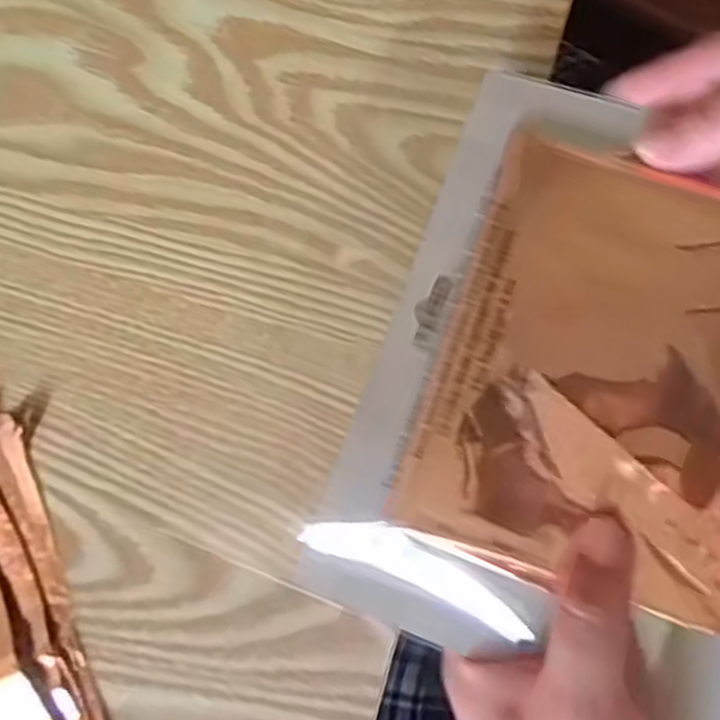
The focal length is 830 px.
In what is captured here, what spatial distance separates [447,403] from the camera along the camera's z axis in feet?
0.91

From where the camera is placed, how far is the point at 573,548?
259 millimetres

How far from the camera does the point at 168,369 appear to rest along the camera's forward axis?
343mm

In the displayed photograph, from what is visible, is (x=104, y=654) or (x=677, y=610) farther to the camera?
(x=104, y=654)

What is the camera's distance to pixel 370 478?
29.0 cm

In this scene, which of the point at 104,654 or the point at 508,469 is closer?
the point at 508,469

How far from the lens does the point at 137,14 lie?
0.35 m

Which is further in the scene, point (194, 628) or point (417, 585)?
point (194, 628)

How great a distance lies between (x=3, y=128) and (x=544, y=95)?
227 mm

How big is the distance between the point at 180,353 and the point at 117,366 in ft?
0.08

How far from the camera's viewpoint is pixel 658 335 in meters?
0.27

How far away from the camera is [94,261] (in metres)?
0.35

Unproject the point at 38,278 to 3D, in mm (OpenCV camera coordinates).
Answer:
(-129, -36, 352)

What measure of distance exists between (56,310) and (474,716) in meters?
0.22

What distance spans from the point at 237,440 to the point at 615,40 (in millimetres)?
549

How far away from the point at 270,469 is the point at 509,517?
10.3 cm

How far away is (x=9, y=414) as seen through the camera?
0.35 meters

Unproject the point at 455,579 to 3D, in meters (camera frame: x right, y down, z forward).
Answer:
(0.031, 0.066, 0.273)

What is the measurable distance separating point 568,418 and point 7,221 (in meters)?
0.24

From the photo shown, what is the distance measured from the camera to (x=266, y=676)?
0.33 m

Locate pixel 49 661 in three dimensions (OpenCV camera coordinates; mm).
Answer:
(-109, 103, 339)
